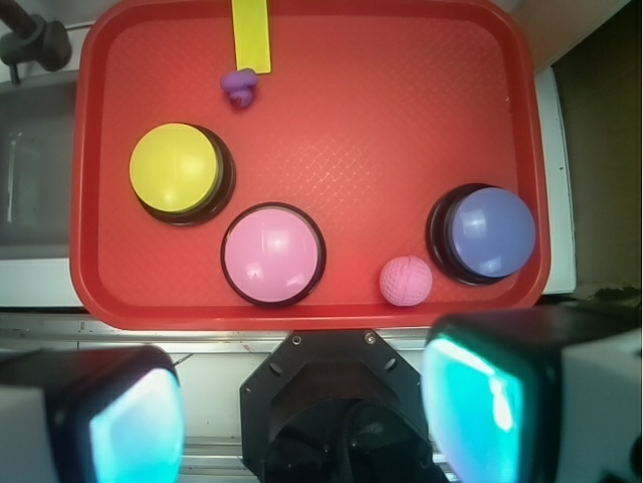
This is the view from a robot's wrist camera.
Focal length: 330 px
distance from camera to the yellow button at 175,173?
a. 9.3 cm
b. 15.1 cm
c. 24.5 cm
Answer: c
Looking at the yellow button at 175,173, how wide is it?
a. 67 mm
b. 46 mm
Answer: a
